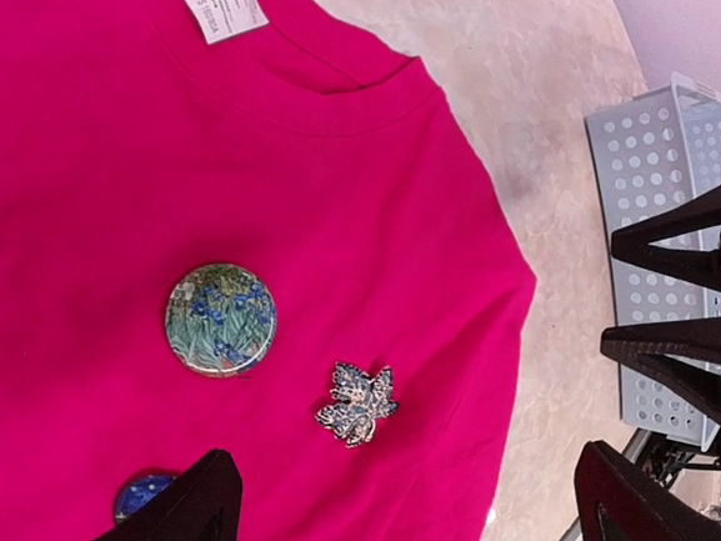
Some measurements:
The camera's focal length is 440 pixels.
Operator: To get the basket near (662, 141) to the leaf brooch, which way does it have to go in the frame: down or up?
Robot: down
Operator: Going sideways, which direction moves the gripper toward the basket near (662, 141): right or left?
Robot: right
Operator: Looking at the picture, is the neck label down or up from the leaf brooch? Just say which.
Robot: up
